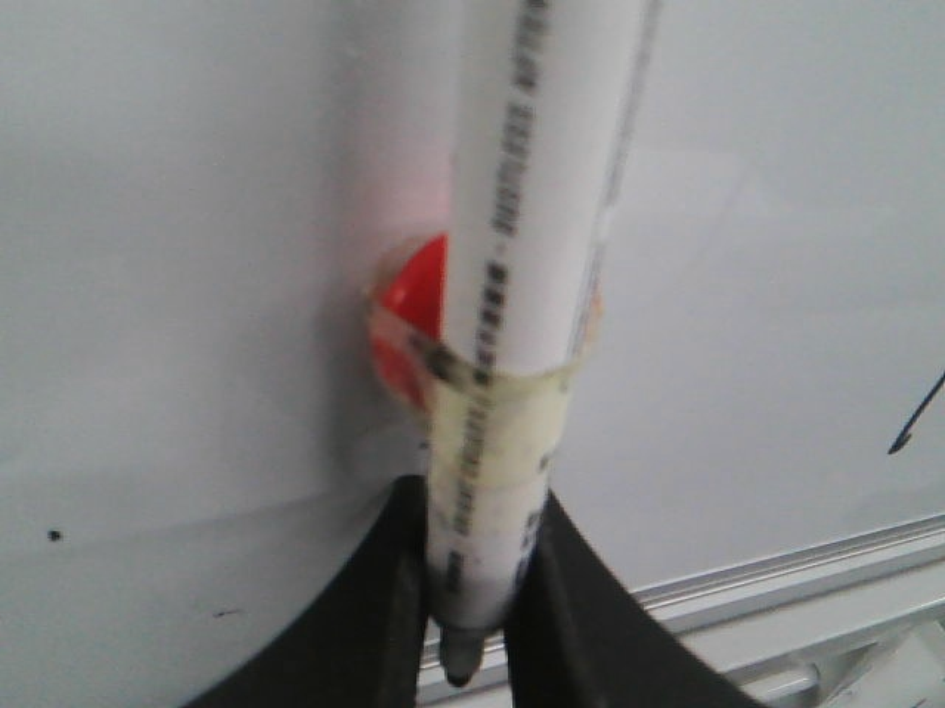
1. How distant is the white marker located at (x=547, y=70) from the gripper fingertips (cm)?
7.9 centimeters from the fingertips.
